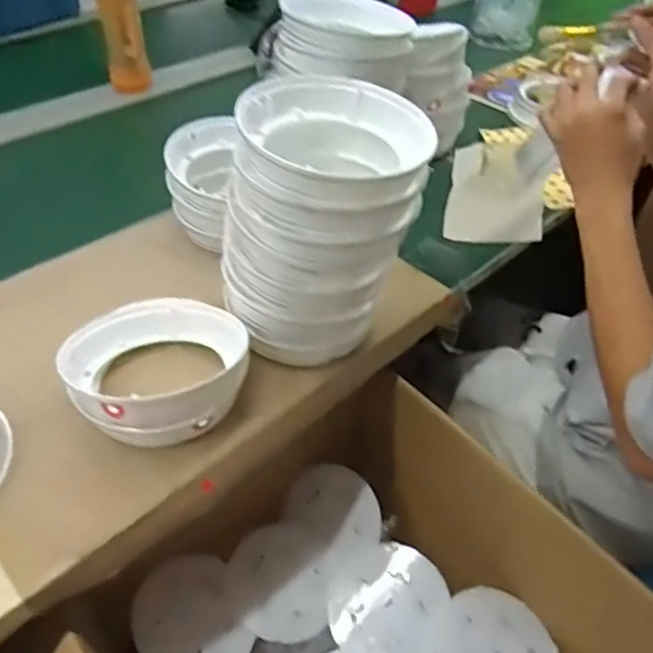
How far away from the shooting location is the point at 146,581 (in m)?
0.645

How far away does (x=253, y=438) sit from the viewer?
0.548 m

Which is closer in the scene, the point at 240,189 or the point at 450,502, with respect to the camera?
the point at 240,189

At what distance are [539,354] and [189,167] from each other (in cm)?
53.7

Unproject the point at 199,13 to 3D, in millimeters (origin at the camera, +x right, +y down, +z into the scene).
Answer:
(-281, -693, 1360)

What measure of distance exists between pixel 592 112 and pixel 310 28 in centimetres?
32.2

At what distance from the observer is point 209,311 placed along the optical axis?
0.599 m

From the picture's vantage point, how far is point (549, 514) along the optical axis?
0.614 metres

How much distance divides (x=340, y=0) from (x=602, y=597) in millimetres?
711

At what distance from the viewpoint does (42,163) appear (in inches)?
40.12

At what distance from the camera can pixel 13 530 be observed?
1.542ft

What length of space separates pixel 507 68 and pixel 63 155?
82.0 cm

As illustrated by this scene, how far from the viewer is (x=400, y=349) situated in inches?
26.08

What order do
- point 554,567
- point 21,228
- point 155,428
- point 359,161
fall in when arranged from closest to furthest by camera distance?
point 155,428
point 359,161
point 554,567
point 21,228

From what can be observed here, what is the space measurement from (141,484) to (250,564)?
248 mm

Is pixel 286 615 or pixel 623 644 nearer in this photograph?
pixel 623 644

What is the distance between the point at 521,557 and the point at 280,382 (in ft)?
1.073

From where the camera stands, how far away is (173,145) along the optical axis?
2.297ft

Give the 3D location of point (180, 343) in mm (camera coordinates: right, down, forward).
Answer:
(-141, 16, 593)

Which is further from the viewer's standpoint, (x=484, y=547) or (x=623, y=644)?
(x=484, y=547)

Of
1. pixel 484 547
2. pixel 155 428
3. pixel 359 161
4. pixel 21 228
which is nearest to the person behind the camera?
pixel 155 428

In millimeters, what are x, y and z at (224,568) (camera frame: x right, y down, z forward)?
(-115, 272, 689)

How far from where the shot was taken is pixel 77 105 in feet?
3.231
